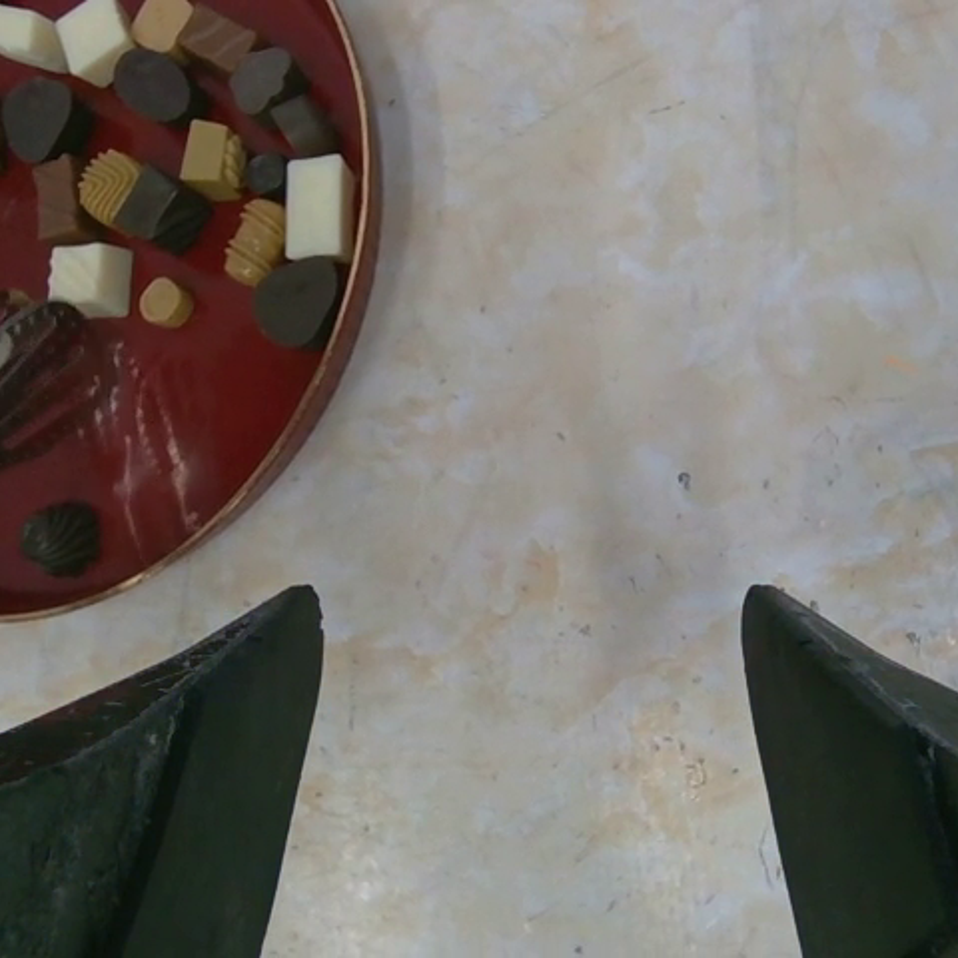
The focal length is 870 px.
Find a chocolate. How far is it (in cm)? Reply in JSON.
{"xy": [46, 114], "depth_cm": 33.6}
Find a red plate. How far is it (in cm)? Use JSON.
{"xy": [204, 424], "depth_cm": 32.5}
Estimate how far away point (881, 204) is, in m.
0.273
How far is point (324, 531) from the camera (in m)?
0.312
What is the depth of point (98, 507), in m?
0.334
